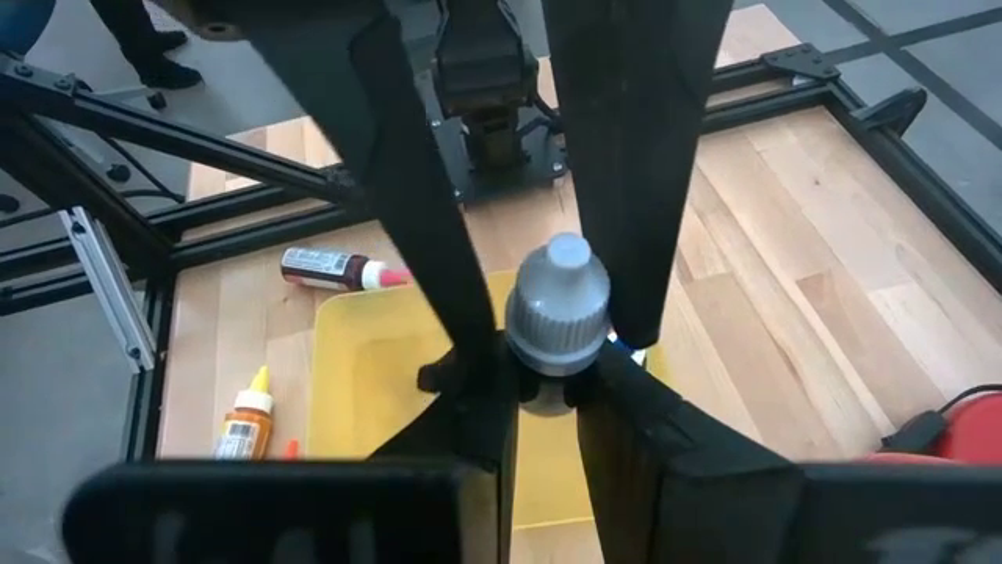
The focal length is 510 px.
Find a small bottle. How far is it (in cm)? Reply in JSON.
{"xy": [241, 445], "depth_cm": 38.4}
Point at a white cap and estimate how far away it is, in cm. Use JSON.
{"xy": [558, 300], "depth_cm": 8.0}
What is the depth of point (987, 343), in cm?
39.7
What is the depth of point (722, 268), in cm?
45.8
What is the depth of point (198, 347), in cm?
47.4
